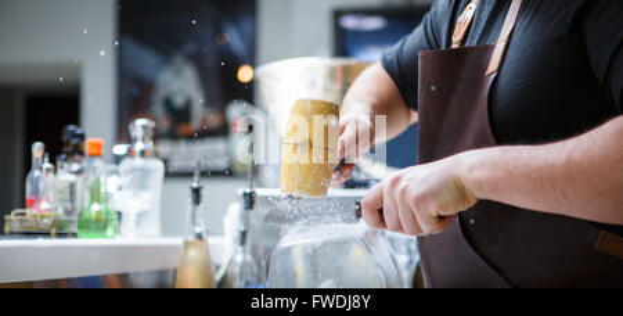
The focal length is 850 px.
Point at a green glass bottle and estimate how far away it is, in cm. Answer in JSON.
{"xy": [97, 204], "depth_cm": 178.6}
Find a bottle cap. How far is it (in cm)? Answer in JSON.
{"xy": [143, 137], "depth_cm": 193.0}
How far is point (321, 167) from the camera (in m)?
1.30
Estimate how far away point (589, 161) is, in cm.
115.2
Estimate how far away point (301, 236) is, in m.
1.39
